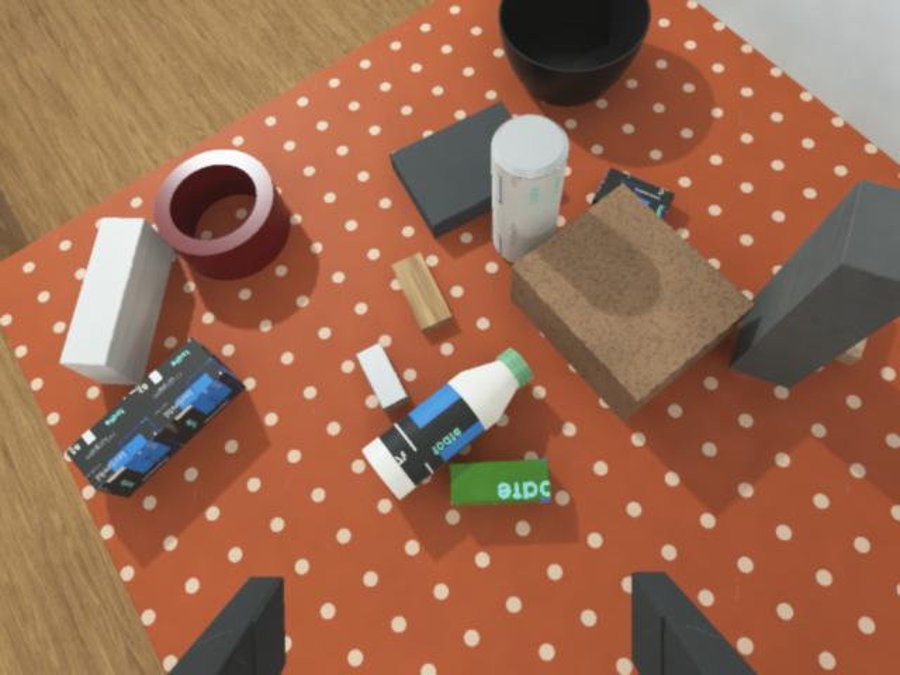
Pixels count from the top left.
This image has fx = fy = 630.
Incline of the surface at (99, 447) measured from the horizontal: 0 degrees
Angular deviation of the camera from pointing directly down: 21 degrees
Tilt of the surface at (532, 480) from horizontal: 0 degrees
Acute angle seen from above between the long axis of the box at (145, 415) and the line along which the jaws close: 46 degrees
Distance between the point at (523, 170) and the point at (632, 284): 119 mm
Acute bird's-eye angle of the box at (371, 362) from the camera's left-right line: 62 degrees
